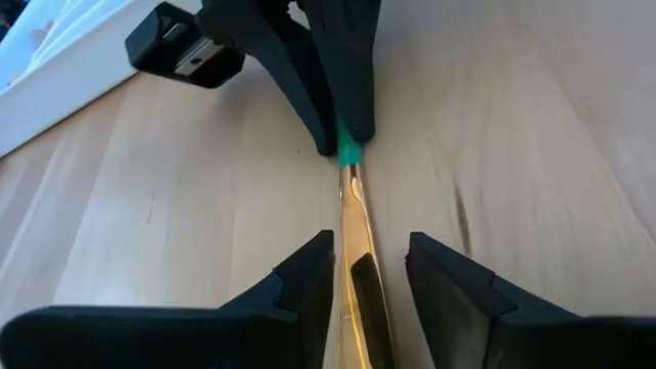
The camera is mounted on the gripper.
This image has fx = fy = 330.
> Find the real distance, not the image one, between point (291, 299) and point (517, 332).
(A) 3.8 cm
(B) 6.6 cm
(A) 3.8 cm
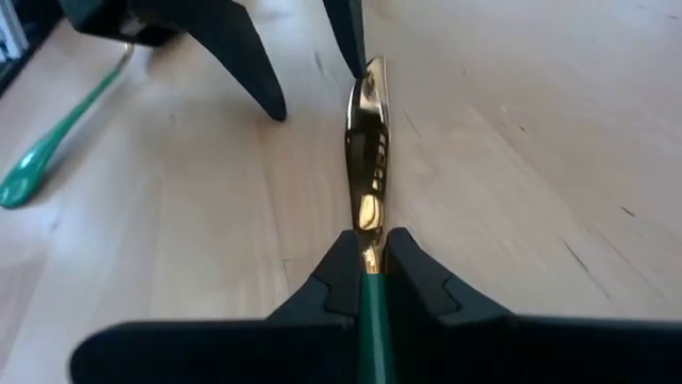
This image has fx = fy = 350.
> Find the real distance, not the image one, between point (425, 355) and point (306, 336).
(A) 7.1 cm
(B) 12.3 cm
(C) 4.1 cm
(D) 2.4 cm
(C) 4.1 cm
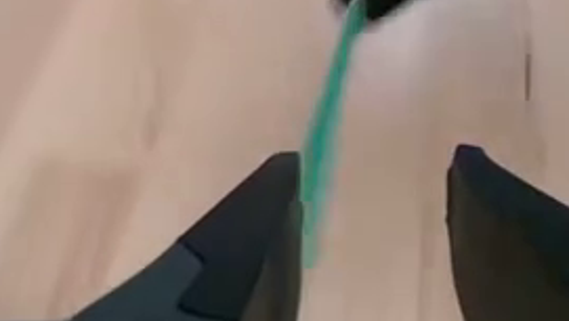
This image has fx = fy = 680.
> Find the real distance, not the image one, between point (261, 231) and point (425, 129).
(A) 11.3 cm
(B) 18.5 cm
(B) 18.5 cm
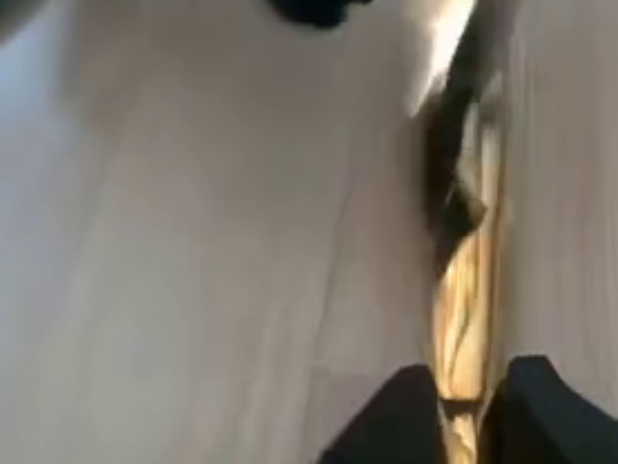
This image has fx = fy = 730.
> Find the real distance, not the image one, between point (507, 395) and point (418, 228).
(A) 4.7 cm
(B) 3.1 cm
(B) 3.1 cm
